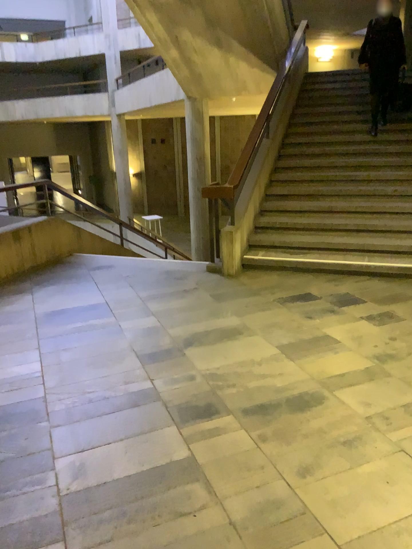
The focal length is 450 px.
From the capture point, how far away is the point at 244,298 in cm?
405

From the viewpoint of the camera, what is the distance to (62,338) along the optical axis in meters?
3.34

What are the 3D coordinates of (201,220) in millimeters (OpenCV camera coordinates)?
(-36, -507, 4840)

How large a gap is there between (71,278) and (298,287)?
7.61 feet

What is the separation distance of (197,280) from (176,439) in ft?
7.97

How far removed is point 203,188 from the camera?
458 centimetres

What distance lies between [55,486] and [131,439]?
406 millimetres

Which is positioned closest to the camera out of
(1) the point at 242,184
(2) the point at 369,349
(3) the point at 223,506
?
(3) the point at 223,506

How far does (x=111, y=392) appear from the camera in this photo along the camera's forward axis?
8.67 ft

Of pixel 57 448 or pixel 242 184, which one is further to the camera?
pixel 242 184

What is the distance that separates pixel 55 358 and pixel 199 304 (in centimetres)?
133

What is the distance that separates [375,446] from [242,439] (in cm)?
62

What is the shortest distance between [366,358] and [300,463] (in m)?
1.13

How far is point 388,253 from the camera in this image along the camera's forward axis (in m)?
4.66

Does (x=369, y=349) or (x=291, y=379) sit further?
(x=369, y=349)

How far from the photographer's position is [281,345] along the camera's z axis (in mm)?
3154

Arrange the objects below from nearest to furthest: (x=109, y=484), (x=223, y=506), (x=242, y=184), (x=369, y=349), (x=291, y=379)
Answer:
(x=223, y=506) → (x=109, y=484) → (x=291, y=379) → (x=369, y=349) → (x=242, y=184)

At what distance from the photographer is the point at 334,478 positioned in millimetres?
1946

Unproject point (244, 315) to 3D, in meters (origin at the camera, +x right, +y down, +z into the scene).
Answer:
(0.32, 0.38, 3.68)

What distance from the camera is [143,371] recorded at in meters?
2.88

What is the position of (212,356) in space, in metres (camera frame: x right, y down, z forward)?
(0.05, 0.59, 3.04)

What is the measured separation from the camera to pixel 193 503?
6.00ft
